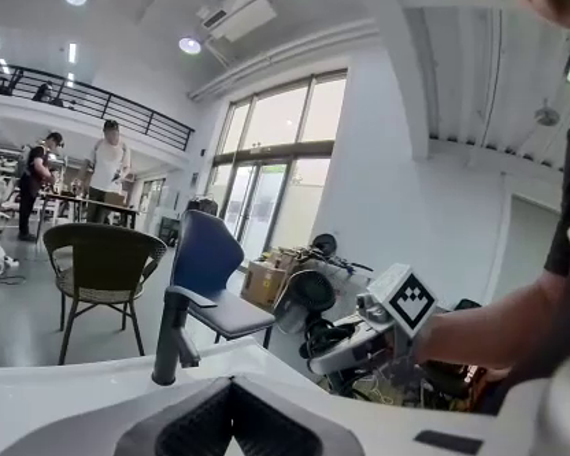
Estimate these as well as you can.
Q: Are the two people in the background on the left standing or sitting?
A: The two people in the background on the left are standing.
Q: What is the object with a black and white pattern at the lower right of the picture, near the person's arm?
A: It is a white, block-shaped object bearing a square black and white marker.
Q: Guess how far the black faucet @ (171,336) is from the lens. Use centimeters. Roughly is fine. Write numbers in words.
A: Twenty-four centimetres.
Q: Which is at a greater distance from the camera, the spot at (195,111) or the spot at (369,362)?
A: The spot at (195,111).
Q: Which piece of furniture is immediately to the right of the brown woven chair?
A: A blue chair is immediately to the right of the brown woven chair.
